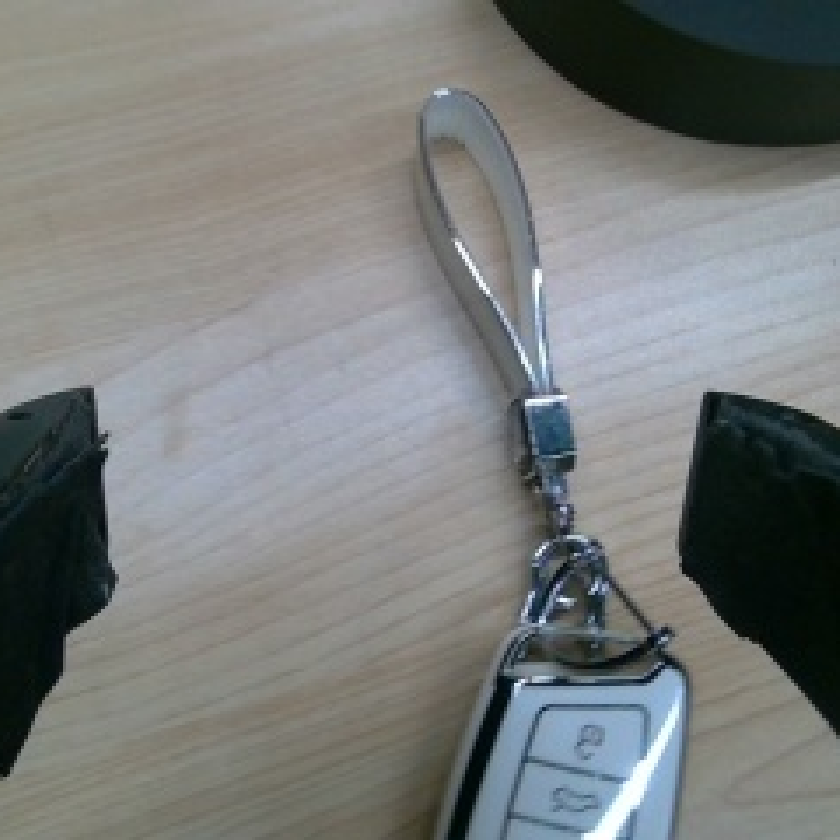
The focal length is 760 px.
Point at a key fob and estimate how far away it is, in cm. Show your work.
Position in the image: (568, 764)
Edge pixels: (470, 729), (682, 757)
Apparent size = sqrt((682 - 470)^2 + (757 - 729)^2) = 214 px
True size: about 3.8 cm
Depth = focal length * true size / apparent size = 760 * 3.8 / 214 = 13.5 cm
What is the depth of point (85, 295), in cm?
18.3
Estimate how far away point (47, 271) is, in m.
0.185
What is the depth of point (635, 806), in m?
0.134
